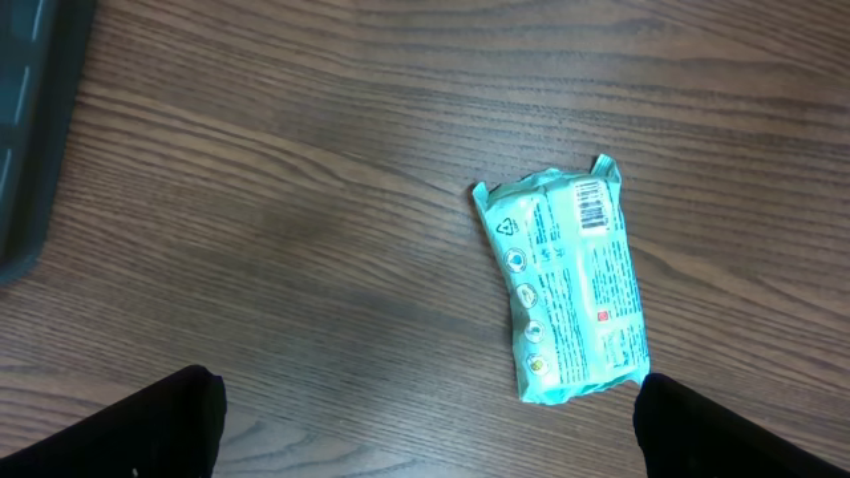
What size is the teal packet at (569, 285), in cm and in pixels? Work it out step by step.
Real size ≈ 12.1 cm
Edge pixels: (543, 171), (593, 390)
Apparent size = √((593 − 543)² + (390 − 171)²) = 225 px
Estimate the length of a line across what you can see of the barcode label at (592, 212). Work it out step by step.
Real size ≈ 2.6 cm
Edge pixels: (589, 182), (595, 232)
Apparent size = √((595 − 589)² + (232 − 182)²) = 50 px
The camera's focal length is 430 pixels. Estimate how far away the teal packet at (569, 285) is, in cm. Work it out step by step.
Depth = focal length × real size / apparent size = 430 × 12.1 / 225 = 23.1 cm
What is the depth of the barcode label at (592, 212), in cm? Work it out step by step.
Depth = focal length × real size / apparent size = 430 × 2.6 / 50 = 22.4 cm
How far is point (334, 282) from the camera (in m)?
0.25
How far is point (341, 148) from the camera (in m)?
0.24
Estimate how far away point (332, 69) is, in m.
0.23
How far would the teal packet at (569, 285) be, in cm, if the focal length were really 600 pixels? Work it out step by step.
Depth = focal length × real size / apparent size = 600 × 12.1 / 225 = 32.3 cm
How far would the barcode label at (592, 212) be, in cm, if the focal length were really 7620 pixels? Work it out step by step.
Depth = focal length × real size / apparent size = 7620 × 2.6 / 50 = 396.2 cm
